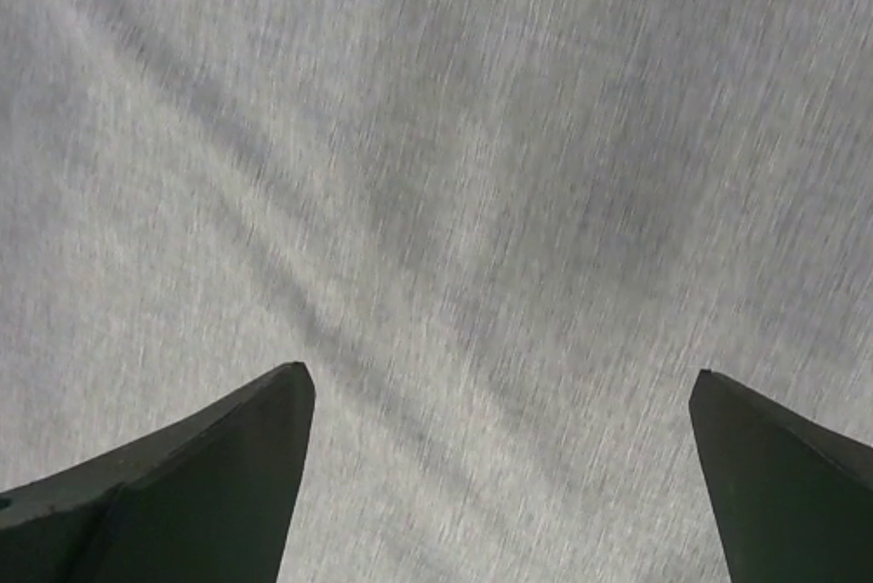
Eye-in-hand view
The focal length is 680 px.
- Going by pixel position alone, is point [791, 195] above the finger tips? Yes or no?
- yes
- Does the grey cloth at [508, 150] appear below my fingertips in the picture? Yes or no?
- no
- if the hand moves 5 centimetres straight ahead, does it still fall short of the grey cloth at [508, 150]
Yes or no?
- yes
